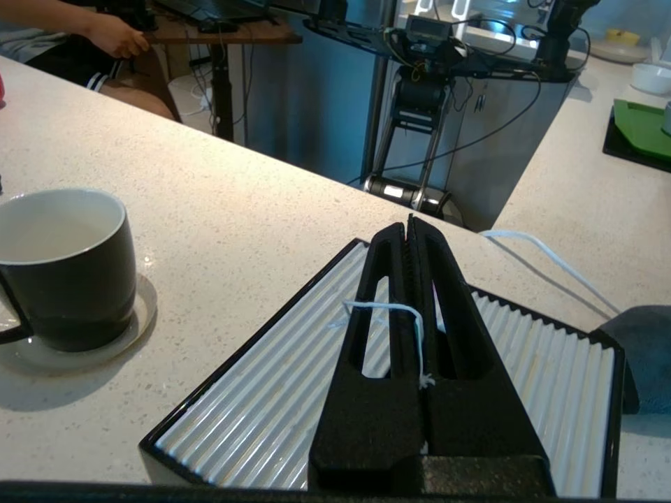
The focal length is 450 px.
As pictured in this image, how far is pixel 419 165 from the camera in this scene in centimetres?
133.9

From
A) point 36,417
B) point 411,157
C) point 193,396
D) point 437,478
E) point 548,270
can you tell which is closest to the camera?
point 437,478

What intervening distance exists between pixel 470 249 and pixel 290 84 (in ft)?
4.870

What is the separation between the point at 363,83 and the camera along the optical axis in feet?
5.198

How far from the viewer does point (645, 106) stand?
865 millimetres

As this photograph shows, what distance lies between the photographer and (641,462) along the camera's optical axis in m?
0.295

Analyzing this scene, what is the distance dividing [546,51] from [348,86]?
2.311 ft

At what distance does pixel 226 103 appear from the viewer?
1610 mm

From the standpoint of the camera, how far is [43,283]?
0.280m

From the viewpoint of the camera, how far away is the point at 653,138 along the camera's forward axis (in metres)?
0.732

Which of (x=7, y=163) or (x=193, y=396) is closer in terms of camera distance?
(x=193, y=396)

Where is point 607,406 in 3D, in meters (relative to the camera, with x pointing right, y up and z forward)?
(0.097, -0.056, 0.152)

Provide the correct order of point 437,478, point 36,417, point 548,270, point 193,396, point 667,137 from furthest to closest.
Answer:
point 667,137
point 548,270
point 36,417
point 193,396
point 437,478

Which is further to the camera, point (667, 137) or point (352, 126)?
point (352, 126)

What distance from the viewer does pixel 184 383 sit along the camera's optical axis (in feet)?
1.043

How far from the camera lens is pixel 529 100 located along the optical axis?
1.311m

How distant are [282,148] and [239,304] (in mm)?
1653

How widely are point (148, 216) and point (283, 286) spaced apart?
177mm

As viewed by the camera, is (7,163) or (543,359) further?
(7,163)

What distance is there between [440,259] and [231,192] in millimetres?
447

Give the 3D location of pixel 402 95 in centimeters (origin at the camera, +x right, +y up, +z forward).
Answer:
(18.7, 43.9, 124.3)

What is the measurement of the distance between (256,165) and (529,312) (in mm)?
449

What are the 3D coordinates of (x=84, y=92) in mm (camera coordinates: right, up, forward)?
(-390, 248, 724)
